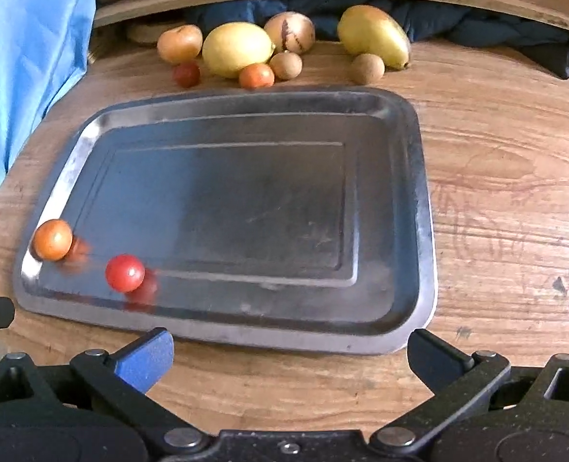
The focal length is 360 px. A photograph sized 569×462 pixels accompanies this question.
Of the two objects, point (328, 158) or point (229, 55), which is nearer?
point (328, 158)

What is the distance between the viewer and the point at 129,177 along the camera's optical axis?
10.83 inches

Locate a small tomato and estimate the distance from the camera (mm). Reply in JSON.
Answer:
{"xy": [187, 74], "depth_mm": 317}

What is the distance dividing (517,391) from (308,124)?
0.238 m

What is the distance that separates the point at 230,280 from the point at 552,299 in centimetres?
20.1

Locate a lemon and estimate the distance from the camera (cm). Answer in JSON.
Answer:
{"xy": [237, 49], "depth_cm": 28.4}

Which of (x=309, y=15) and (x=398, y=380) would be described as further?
(x=309, y=15)

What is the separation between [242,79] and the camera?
0.950ft

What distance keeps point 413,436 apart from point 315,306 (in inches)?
5.80

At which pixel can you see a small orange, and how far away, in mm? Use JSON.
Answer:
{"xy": [257, 75], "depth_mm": 283}

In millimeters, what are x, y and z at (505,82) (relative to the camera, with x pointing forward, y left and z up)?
(274, -205, 142)

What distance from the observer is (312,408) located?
0.171 m

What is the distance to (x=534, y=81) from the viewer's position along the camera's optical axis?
10.72 inches

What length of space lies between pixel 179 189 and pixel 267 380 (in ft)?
0.496

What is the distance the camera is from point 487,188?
22.2cm

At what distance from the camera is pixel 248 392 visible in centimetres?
18.0

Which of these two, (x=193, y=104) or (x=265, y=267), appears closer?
(x=265, y=267)

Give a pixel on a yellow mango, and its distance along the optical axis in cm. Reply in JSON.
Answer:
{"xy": [374, 36], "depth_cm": 27.2}

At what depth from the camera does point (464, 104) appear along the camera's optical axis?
0.869 ft

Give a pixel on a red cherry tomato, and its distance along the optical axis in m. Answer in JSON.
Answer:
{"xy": [125, 272], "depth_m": 0.209}

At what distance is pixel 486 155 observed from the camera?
0.236 meters

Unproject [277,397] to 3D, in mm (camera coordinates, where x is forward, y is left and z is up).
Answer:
(177, 4, -88)

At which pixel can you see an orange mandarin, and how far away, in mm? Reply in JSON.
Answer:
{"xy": [53, 239], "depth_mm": 230}
